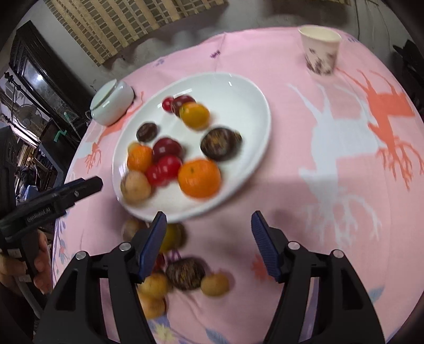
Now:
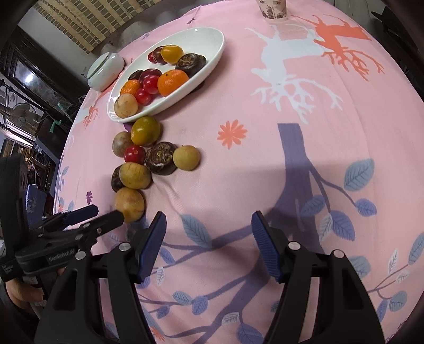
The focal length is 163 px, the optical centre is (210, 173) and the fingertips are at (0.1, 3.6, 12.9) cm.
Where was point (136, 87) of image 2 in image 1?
[148, 162]
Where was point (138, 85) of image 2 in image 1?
[150, 158]
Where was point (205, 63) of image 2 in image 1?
[241, 148]
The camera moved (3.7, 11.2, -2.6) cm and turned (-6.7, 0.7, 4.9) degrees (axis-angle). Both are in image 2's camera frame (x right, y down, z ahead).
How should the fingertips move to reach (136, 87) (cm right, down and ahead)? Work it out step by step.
Match in image 1: (148, 162)
Lens distortion: too large to triangulate
Depth by eye ≈ 22.9 cm
Right of the camera ≈ -12.4 cm
Down from the camera ≈ -14.5 cm
Offset = (right, down, depth) - fingertips = (-12.4, -14.5, 22.9) - (0.1, 3.6, 12.9) = (-12.5, -18.1, 10.0) cm
Would the fingertips close on that exact spot? no
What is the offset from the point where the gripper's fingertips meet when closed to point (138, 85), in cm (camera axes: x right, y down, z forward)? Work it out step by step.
Match in image 1: (150, 158)
Lens distortion: too large to triangulate
Depth by eye ≈ 23.0 cm
Right of the camera ≈ -12.3 cm
Down from the camera ≈ -15.1 cm
Offset = (right, down, depth) - fingertips = (-12.3, -15.1, 23.0) - (0.1, 3.6, 12.9) = (-12.4, -18.7, 10.1) cm
Would the fingertips close on that exact spot? no
